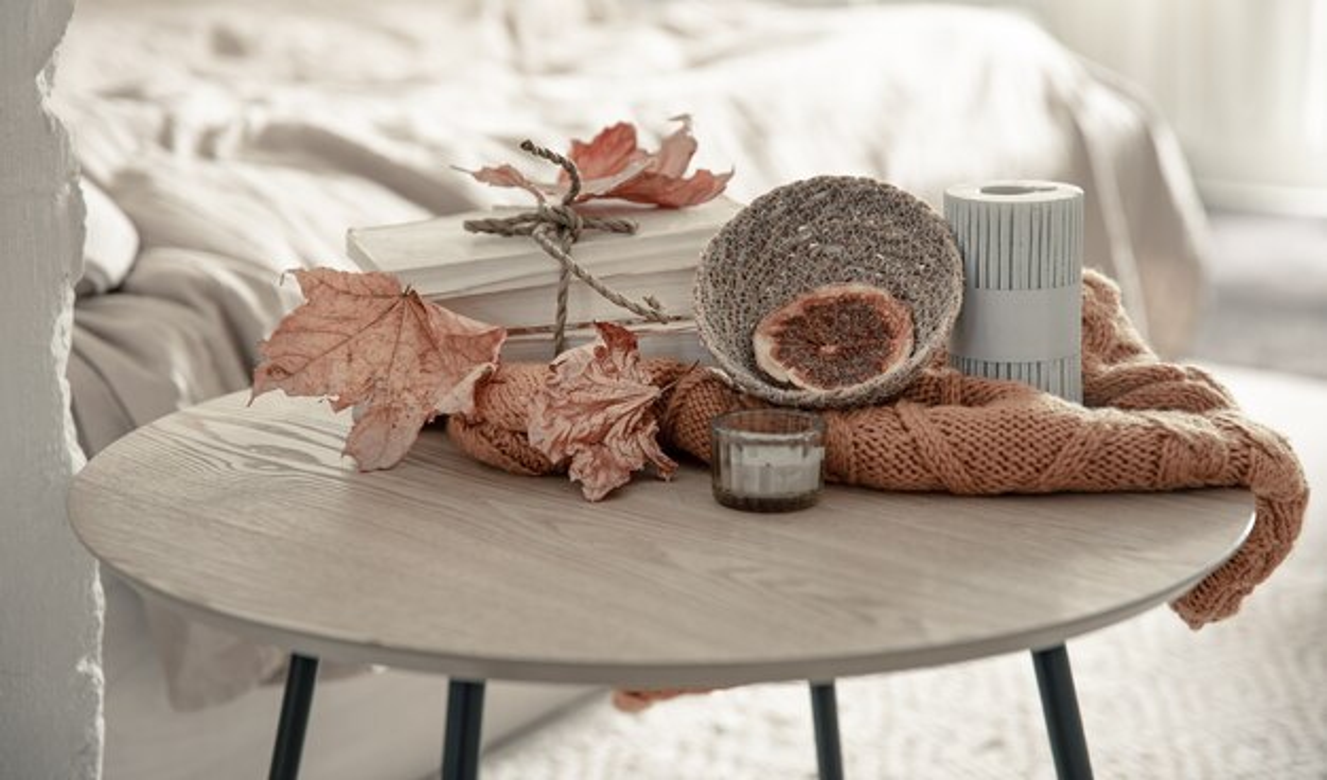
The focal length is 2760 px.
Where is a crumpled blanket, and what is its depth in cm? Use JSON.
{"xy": [1001, 437], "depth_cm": 132.4}
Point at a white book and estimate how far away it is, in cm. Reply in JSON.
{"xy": [524, 261], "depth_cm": 145.0}
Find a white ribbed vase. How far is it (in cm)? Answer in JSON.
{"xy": [1020, 282], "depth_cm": 139.5}
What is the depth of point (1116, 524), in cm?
128.9
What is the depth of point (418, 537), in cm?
128.8
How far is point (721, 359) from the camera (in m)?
1.383
